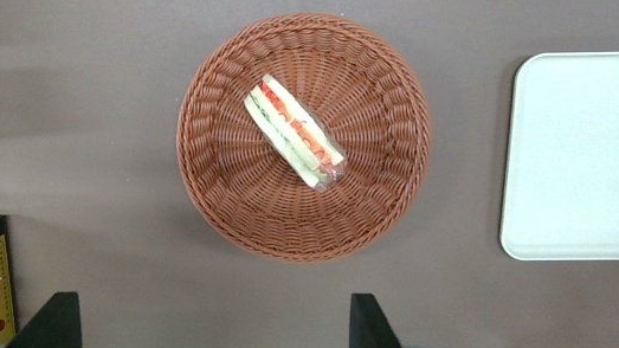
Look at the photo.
Suppose the length of the sandwich minus the length of the round reddish-brown wicker basket at (214, 200) came out below zero. Must something have gone wrong?

No

If the image were cropped to keep only x < width / 2, would the part of the round reddish-brown wicker basket at (214, 200) be cut out?

No

Would recording the width of the sandwich in place of the width of the round reddish-brown wicker basket at (214, 200) underestimate or overestimate the true width of the round reddish-brown wicker basket at (214, 200)?

Underestimate

